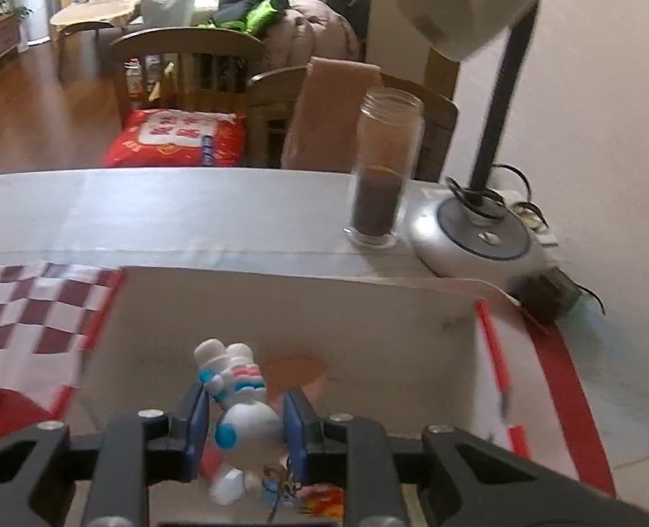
Question: Any desk lamp in view? True or false?
Answer: True.

Question: What distance is point (x=95, y=66) from the camera at? A rough figure will do. Tell me briefly.
Answer: Point (x=95, y=66) appears at a camera distance of 299 cm.

Question: Locate the box with one point.
Answer: (x=294, y=313)

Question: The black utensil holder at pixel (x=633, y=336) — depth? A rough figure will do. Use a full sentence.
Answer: I don't see any black utensil holder in this image.

Question: Assess if point (x=601, y=415) is at a larger distance from the camera than point (x=318, y=508). True or false?
Answer: True.

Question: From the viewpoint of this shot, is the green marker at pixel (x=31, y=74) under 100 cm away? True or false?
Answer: I can't see the green marker here.

